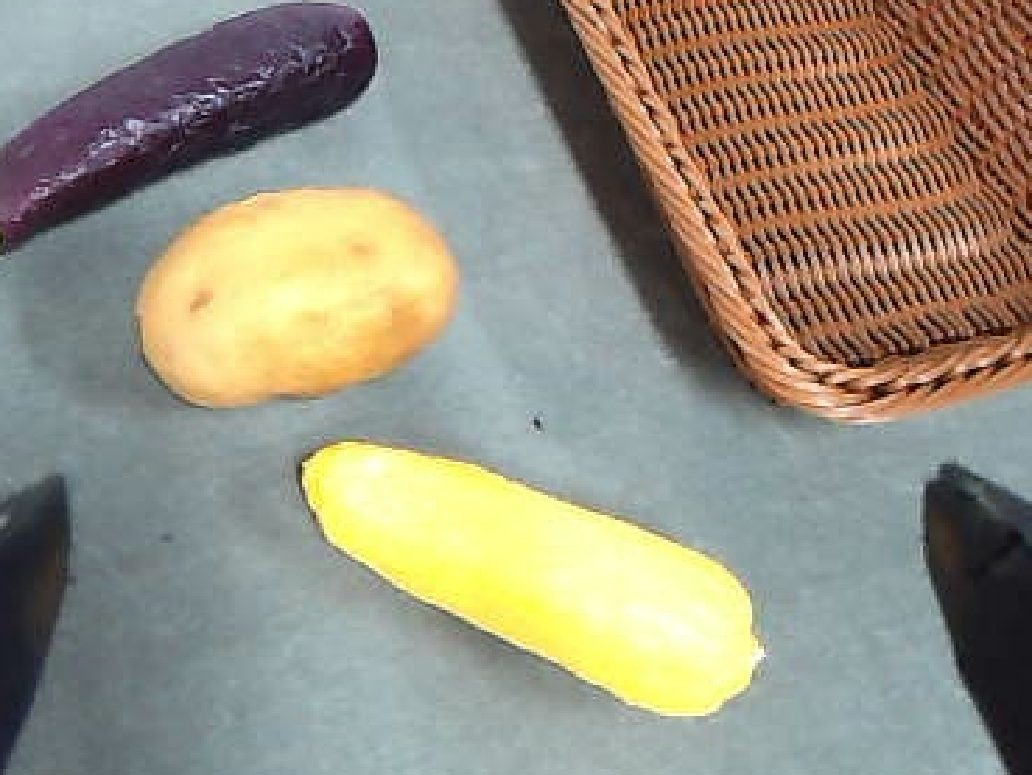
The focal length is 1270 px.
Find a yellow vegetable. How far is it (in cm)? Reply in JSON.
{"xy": [529, 574], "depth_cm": 34.0}
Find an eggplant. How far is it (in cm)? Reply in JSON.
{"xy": [158, 116], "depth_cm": 41.0}
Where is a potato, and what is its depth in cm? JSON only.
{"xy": [297, 295], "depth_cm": 35.9}
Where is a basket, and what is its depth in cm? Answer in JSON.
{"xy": [862, 62], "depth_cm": 52.5}
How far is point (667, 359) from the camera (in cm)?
43.6
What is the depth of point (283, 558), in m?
0.37
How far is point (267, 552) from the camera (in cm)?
37.0
